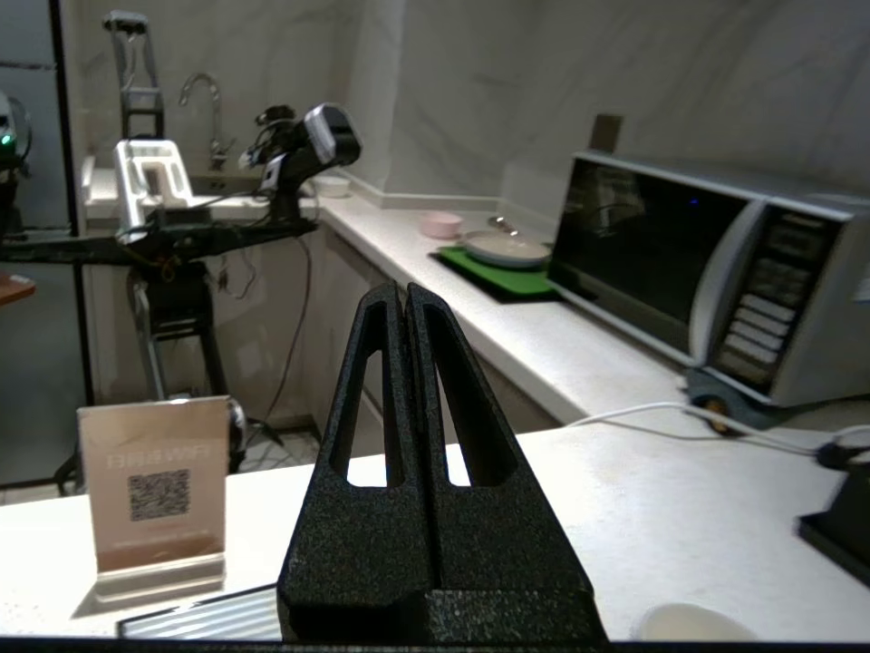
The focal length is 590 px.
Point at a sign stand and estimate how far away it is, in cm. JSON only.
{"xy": [157, 494], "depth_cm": 44.6}
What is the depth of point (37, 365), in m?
1.744
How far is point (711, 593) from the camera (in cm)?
51.3
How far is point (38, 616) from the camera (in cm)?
42.6
